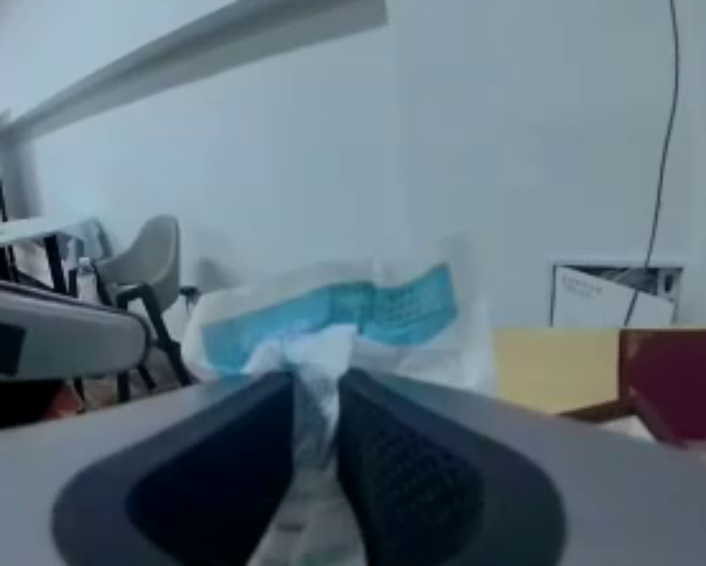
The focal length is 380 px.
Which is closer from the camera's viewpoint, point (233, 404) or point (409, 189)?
point (233, 404)

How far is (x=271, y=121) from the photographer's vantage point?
1.169m

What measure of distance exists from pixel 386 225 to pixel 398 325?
101.9 centimetres

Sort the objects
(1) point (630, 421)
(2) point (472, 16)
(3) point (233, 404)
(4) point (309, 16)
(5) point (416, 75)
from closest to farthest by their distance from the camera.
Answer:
(3) point (233, 404) → (1) point (630, 421) → (2) point (472, 16) → (5) point (416, 75) → (4) point (309, 16)

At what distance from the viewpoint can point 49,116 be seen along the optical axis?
1966mm

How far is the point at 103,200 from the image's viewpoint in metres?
1.894

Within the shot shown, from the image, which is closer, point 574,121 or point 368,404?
point 368,404

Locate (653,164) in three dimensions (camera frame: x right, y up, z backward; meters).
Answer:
(0.639, 0.210, -0.678)

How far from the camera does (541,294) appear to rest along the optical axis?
2.976ft

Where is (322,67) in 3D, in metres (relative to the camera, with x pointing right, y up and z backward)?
(-0.083, 0.633, -1.006)

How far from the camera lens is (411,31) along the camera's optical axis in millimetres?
783

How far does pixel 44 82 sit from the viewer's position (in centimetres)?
171.5

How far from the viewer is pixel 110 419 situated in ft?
0.245

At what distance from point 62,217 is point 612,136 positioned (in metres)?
2.709

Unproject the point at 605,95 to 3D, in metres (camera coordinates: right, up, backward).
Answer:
(0.541, 0.358, -0.667)

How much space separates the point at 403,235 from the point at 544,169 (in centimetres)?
39.0

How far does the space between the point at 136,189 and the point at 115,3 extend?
912 millimetres

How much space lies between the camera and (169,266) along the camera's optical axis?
1.271 metres

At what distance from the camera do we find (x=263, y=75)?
3.633ft

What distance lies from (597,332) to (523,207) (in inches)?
18.07

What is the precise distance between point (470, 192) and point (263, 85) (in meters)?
0.763

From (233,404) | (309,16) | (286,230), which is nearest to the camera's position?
(233,404)

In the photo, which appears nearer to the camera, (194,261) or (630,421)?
(630,421)
